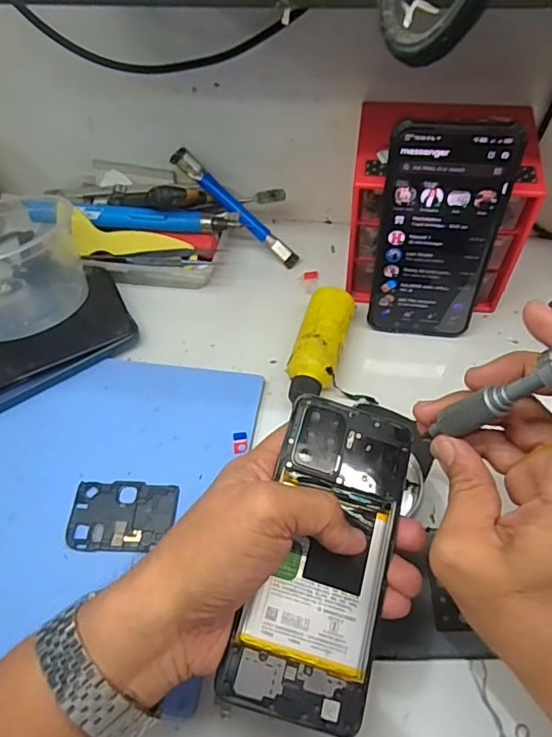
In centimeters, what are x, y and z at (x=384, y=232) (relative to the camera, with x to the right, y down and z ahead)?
(7.5, -9.4, 36.1)

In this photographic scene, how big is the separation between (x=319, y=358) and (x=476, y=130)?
17.2 cm

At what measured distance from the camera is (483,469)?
25.2 centimetres

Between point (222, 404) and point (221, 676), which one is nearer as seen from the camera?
point (221, 676)

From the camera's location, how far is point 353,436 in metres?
0.299

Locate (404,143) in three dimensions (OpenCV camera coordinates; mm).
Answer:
(78, -136, 316)

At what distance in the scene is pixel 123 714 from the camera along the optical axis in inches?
8.98

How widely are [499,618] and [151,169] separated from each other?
0.447 meters

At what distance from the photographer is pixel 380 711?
11.17 inches

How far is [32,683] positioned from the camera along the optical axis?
22.6 cm

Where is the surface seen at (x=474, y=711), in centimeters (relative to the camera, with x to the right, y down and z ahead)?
(10.7, 18.5, 28.1)

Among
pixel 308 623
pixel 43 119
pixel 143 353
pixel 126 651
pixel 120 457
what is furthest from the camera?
pixel 43 119

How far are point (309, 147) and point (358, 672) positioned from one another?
0.388m

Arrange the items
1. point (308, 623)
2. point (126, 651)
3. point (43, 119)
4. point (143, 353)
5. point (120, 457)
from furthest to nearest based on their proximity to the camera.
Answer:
point (43, 119) → point (143, 353) → point (120, 457) → point (308, 623) → point (126, 651)

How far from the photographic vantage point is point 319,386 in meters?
0.379

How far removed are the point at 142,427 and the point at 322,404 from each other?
0.147 metres

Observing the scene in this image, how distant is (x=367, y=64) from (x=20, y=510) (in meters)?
0.401

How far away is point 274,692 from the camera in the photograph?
9.62 inches

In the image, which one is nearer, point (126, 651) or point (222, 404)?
point (126, 651)

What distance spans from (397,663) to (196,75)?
43.4cm

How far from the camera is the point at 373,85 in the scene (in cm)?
39.7

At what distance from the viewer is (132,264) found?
443 mm

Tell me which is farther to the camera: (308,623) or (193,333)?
(193,333)
